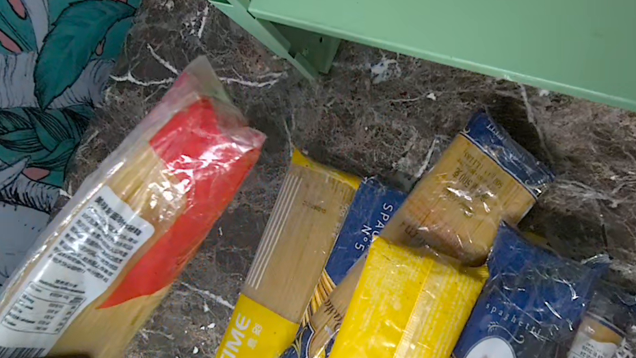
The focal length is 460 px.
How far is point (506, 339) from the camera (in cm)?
31.8
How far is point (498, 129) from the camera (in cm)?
36.0
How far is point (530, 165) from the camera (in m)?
0.353
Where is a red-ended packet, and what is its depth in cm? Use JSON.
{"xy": [74, 304], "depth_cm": 27.3}
